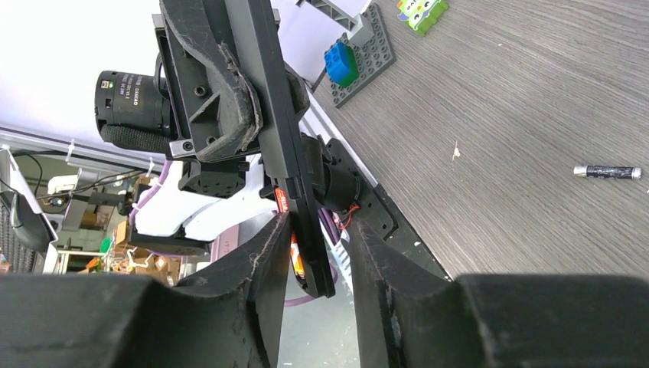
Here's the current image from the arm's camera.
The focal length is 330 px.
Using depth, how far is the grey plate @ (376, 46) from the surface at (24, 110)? I'd say 56.9 cm.
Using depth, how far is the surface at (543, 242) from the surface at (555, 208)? I'd say 3.3 cm.
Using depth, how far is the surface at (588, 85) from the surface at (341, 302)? I'd say 37.4 cm.
